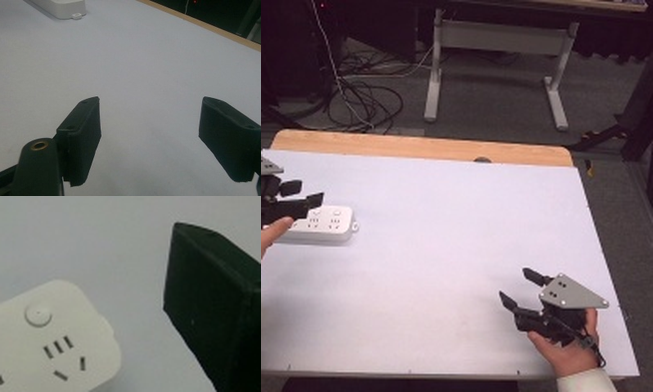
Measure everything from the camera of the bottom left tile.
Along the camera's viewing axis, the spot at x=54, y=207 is 30.5 centimeters out.
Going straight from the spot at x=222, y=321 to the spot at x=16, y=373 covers 13.6 centimeters.
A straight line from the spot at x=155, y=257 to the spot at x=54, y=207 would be 9.0 centimeters long.
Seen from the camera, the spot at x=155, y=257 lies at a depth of 30.2 centimeters.
